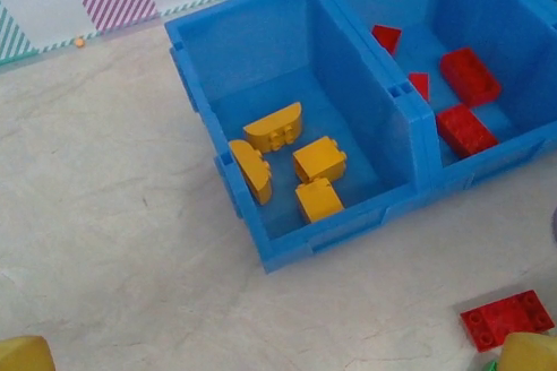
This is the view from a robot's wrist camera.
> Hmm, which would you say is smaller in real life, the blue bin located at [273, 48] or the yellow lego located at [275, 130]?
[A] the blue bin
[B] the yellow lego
B
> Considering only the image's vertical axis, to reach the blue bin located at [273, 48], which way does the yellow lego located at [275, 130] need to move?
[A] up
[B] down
A
